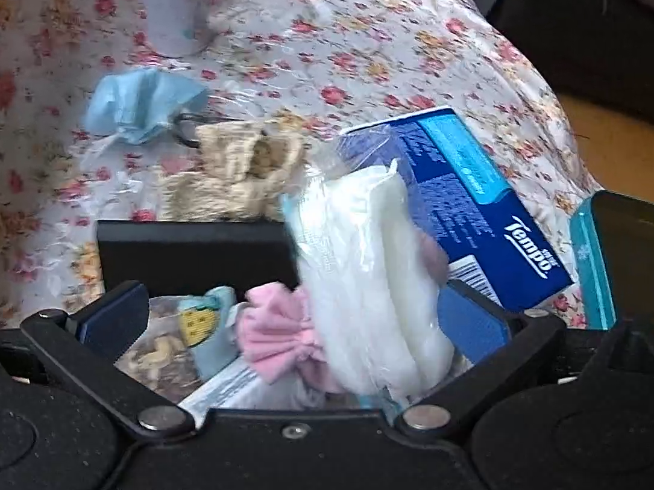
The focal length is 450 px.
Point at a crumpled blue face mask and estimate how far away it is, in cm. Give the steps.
Pixel: (141, 107)
Edges: (137, 145), (157, 67)
Size in the image = √((157 - 137)² + (145 - 67)²) = 81 px
Physical size ≈ 5.7 cm
Distance = focal length · physical size / size in the image = 450 · 5.7 / 81 = 31.7 cm
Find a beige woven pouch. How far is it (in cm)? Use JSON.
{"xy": [232, 173], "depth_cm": 22.0}
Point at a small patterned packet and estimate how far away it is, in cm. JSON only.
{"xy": [160, 350], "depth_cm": 18.9}
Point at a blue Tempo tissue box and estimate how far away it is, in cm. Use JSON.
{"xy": [467, 203], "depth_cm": 24.9}
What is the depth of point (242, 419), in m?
0.061
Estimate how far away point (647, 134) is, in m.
1.031
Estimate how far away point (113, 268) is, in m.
0.217
